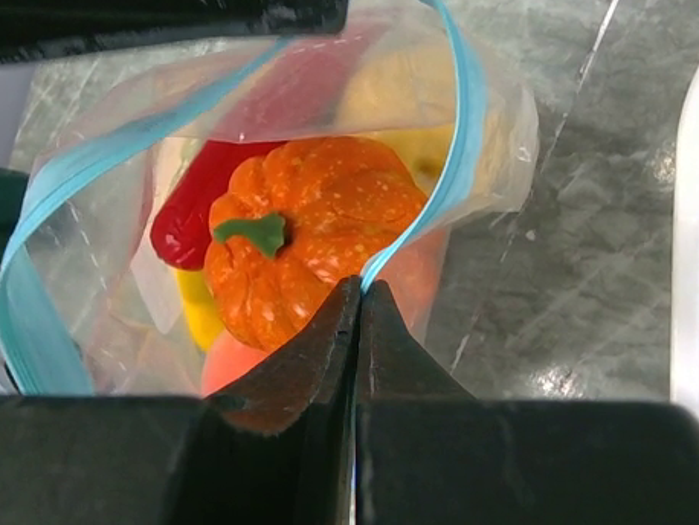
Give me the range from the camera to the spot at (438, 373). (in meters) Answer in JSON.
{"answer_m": 0.089}
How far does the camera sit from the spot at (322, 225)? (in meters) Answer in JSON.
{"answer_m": 0.182}
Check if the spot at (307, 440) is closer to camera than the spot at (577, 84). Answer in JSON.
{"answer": true}
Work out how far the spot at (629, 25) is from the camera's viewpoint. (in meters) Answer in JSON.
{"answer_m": 0.276}
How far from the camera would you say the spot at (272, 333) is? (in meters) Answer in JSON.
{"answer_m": 0.181}
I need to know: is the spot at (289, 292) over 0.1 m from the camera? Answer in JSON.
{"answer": true}
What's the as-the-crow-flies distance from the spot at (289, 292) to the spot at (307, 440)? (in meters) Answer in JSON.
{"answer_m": 0.120}
